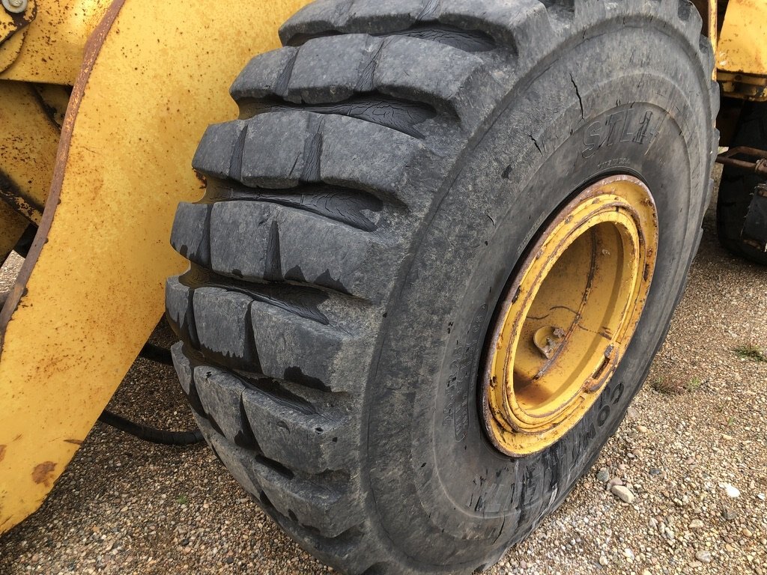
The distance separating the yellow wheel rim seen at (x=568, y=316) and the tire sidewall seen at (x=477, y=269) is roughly 2 ft.
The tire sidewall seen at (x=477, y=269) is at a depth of 4 ft.
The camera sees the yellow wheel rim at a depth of 6 ft.
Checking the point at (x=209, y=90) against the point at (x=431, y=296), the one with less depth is the point at (x=431, y=296).
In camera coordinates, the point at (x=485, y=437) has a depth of 5 ft.
